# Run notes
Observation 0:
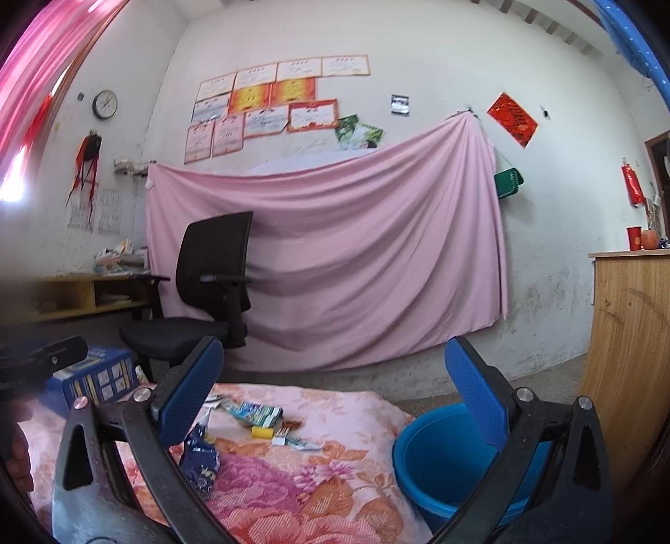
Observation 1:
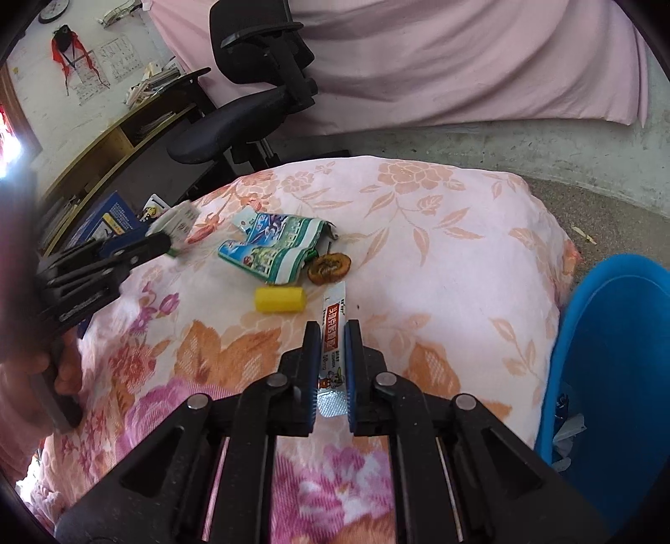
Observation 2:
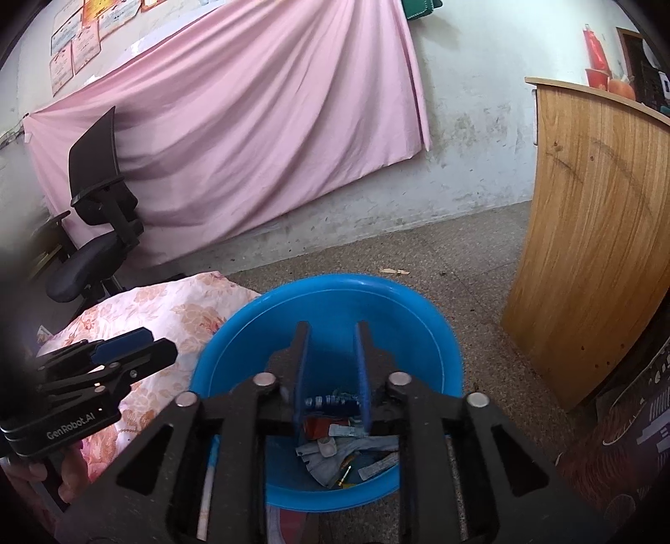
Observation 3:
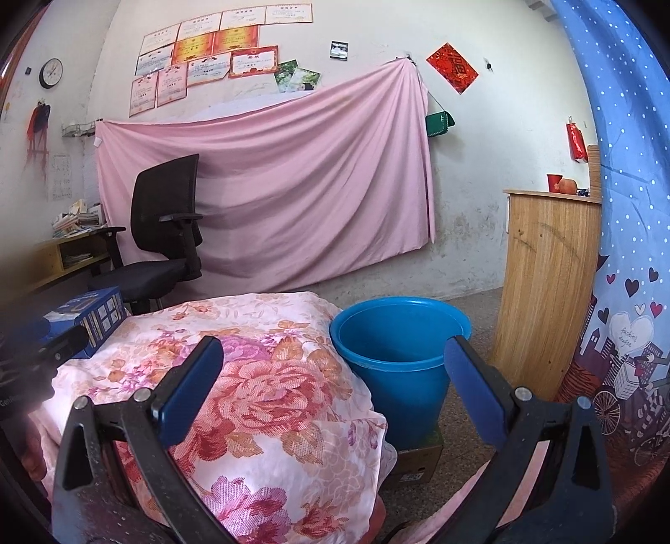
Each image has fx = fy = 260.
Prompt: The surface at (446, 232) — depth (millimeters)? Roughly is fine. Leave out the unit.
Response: 1427

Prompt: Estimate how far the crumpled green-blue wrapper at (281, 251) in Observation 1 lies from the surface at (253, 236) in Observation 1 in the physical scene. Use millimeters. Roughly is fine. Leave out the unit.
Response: 41

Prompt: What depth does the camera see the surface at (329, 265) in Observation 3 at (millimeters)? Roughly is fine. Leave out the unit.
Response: 1301

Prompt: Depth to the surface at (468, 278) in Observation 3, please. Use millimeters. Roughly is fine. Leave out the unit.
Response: 1530

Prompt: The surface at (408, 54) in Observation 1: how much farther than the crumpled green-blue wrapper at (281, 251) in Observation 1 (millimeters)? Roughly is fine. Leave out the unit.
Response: 415

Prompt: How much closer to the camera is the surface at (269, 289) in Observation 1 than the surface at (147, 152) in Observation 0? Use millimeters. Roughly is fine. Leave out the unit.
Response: 1139

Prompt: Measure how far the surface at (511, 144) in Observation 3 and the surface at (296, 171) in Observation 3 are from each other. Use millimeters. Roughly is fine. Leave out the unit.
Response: 1532

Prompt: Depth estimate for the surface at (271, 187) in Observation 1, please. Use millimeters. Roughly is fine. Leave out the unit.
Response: 247

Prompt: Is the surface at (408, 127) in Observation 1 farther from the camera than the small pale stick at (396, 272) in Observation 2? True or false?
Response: False

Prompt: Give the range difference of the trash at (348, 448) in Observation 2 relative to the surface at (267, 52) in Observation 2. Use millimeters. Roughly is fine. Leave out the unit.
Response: -337

